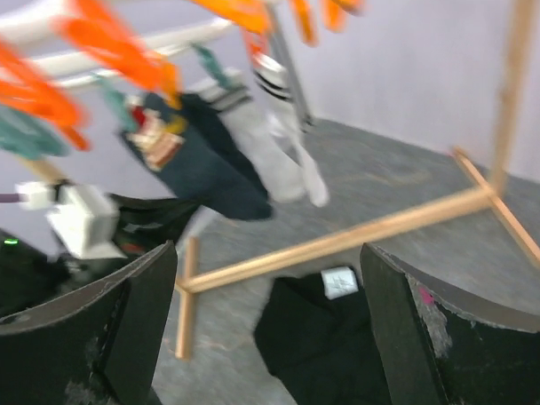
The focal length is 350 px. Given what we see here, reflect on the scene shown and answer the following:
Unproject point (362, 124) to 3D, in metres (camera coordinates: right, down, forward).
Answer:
(0.224, -0.188, 0.837)

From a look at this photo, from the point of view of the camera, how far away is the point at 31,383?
61mm

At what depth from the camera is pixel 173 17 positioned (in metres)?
0.668

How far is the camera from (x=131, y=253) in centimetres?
32.8

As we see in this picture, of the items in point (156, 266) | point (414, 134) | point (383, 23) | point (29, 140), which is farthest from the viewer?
point (414, 134)

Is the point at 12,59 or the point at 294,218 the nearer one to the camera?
the point at 12,59

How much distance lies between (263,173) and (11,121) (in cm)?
38.1

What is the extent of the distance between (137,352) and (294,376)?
45.9 centimetres

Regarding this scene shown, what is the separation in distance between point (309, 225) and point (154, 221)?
0.407 m

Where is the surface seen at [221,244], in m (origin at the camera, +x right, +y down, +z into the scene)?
(-0.107, 0.093, 0.769)

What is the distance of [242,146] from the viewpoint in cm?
54.5

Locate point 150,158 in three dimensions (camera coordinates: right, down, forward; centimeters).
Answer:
(-13.9, -5.1, 40.5)

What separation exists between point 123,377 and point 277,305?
0.503m

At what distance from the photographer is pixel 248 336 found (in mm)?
606

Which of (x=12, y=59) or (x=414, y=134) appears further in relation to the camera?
(x=414, y=134)

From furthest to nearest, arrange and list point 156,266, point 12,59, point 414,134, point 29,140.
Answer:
point 414,134
point 29,140
point 12,59
point 156,266

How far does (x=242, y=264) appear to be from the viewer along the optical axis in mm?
666

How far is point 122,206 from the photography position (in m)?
0.341

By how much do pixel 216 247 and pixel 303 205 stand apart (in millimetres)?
213

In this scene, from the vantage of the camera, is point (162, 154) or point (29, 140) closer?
point (29, 140)

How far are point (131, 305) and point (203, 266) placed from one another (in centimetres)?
66.7

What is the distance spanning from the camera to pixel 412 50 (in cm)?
60.2

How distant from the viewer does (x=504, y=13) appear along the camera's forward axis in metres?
0.463
